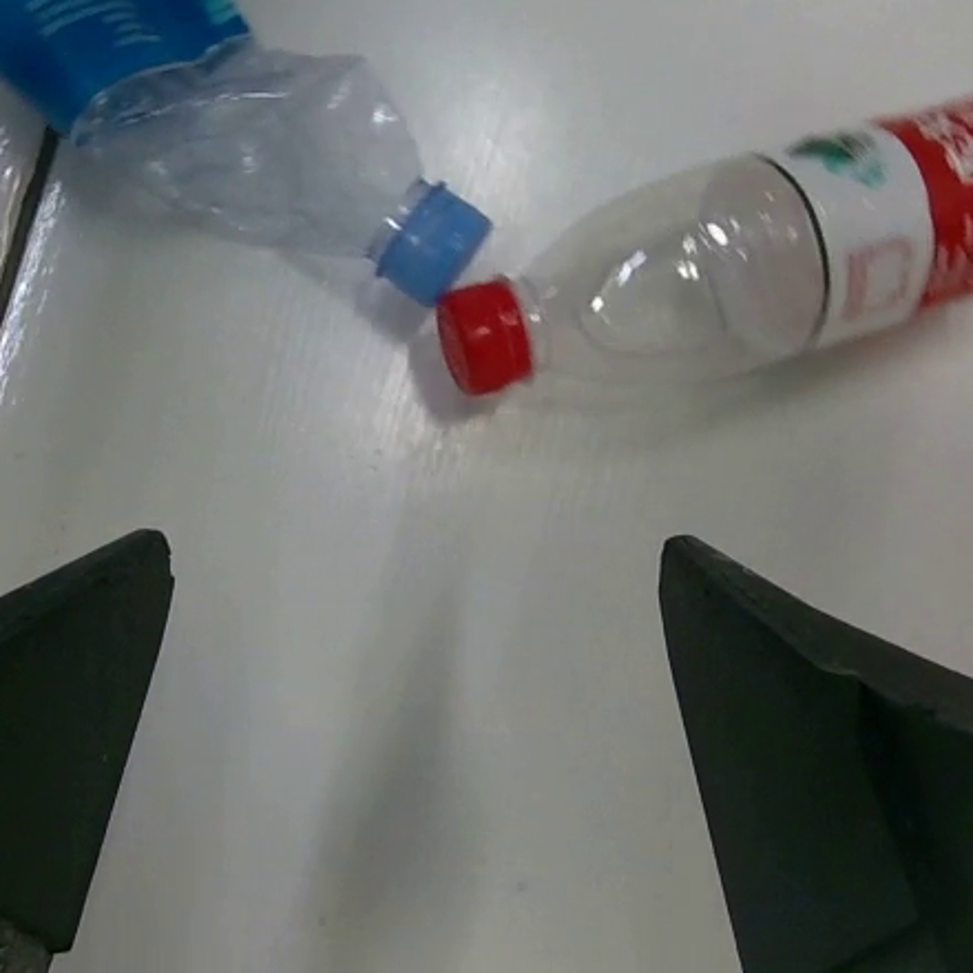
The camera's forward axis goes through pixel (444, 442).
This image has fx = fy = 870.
Operator: Could you estimate how far the blue label is from the gripper's fingertips in each direction? Please give signed x, y, z in cm, where the axes are x right, y down, z forward.
Robot: -9.0, -13.2, 7.3
